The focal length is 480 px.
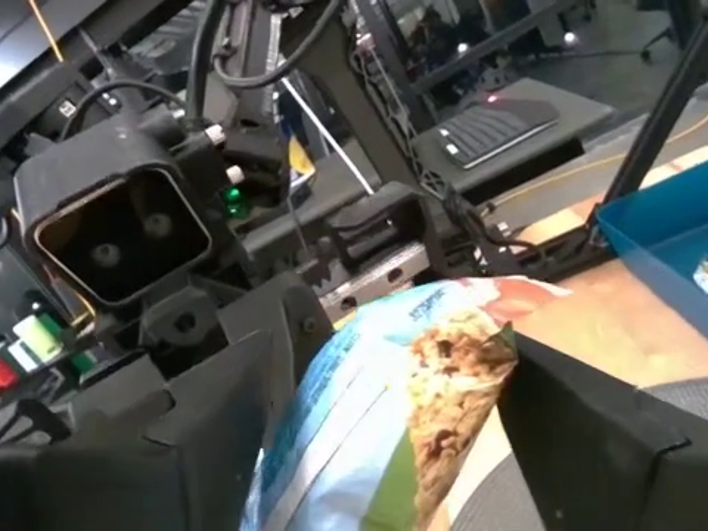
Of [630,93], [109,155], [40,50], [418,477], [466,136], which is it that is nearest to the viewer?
[418,477]

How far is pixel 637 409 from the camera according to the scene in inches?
2.72

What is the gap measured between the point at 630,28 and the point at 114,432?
4053 mm

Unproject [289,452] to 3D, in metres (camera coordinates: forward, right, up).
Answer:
(0.088, -0.012, -0.035)

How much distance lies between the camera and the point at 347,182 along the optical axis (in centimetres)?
94.4

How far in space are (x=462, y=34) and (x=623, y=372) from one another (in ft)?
11.266

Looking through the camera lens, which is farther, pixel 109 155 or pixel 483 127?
pixel 483 127

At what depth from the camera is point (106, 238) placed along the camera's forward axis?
14.7 centimetres

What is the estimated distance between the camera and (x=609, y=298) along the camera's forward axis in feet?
1.663

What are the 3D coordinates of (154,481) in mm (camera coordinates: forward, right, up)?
(53, -23, -25)

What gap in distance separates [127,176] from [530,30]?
377.6 centimetres

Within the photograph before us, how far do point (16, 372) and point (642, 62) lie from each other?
421.2 cm

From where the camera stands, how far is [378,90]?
0.486m

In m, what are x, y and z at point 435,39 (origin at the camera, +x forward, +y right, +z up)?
(3.370, 0.562, 1.578)

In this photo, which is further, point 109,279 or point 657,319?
point 657,319

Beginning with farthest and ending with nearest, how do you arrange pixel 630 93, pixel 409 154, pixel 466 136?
pixel 630 93, pixel 466 136, pixel 409 154

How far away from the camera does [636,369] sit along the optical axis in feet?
1.353

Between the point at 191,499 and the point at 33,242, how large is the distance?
4.41 inches

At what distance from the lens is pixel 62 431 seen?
143 mm

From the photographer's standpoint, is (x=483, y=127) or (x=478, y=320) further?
(x=483, y=127)

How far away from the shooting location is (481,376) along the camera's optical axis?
0.082m

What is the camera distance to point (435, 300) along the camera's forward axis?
3.52 inches

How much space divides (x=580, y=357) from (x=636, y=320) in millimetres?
64
